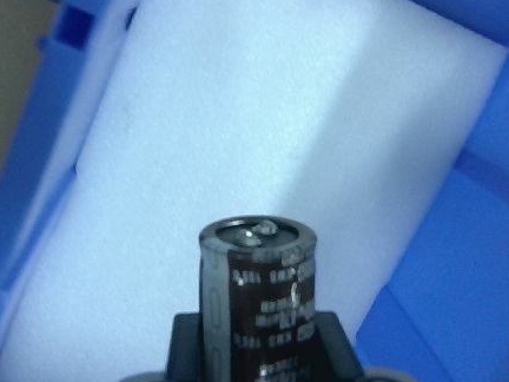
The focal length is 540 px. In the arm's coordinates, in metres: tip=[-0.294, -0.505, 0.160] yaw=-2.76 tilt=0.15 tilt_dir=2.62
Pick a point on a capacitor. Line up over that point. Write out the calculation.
Capacitor: pixel (256, 258)
Spot straight below the gripper: (254, 345)
Gap right in the image ≈ -0.003 m
Gap up in the image ≈ 0.037 m
Image right, in the arm's axes = (cos(yaw), sin(yaw)) = (cos(-2.76), sin(-2.76)) = (-0.928, -0.372)
Image up, in the arm's axes = (-sin(yaw), cos(yaw)) = (0.372, -0.928)
Move = gap right · image right + gap up · image up = -0.003 · (-0.928, -0.372) + 0.037 · (0.372, -0.928) = (0.017, -0.033) m
New position = tip + move = (-0.294, -0.505) + (0.017, -0.033) = (-0.277, -0.538) m
Distance to move = √(0.017² + (-0.033)²) = 0.037 m
Lined up before moving (within 0.02 m)? 0.037 ≥ 0.02, so no
